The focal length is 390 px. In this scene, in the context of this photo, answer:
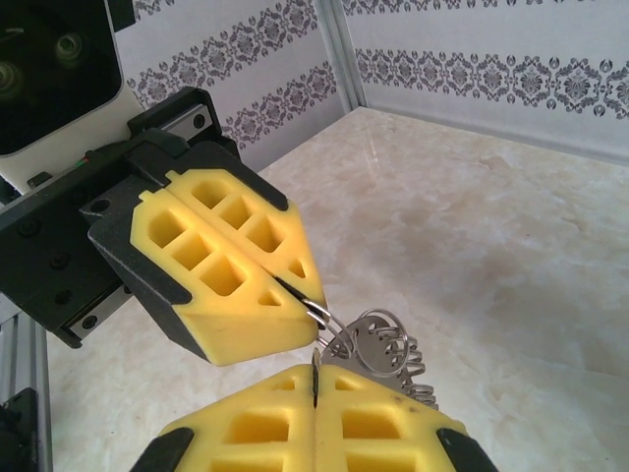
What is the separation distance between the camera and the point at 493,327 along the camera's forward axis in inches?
14.22

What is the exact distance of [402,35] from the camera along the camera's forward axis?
0.663 meters

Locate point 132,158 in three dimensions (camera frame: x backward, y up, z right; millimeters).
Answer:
(-128, 27, -61)

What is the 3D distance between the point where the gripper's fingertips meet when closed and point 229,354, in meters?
0.038

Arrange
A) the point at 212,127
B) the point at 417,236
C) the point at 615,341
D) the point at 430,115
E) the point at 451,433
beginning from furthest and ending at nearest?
the point at 430,115 → the point at 417,236 → the point at 615,341 → the point at 212,127 → the point at 451,433

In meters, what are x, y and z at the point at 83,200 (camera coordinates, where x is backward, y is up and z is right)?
(-0.124, 0.013, -0.075)

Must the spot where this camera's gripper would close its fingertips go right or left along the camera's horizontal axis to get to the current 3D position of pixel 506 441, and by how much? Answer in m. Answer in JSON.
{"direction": "right", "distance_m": 0.145}

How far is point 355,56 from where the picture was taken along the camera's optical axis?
0.793 meters

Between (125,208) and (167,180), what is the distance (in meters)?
0.016

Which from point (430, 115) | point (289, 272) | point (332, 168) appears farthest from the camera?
point (430, 115)

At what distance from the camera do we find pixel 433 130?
65.5 centimetres

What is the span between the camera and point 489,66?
22.18 inches

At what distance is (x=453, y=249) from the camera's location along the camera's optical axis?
447 mm

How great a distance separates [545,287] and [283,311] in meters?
0.353

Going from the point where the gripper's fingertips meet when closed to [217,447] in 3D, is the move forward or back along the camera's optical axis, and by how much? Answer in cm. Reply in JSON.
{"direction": "back", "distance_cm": 3.4}

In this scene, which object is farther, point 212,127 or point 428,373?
point 428,373

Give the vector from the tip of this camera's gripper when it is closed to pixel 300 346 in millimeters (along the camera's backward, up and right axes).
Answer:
(-27, 2, -5)

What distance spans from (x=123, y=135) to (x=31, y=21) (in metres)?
0.062

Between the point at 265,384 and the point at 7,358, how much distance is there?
68.3cm

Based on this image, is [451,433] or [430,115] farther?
[430,115]

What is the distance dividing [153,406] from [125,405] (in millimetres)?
41

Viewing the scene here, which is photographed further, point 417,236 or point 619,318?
point 417,236

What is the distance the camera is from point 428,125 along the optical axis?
2.202ft

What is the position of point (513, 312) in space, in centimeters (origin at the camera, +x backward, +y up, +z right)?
(-36.6, -6.9, 18.9)

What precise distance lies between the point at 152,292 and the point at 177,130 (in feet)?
0.256

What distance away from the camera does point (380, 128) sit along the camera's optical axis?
72.1 centimetres

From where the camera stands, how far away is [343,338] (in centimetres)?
12.2
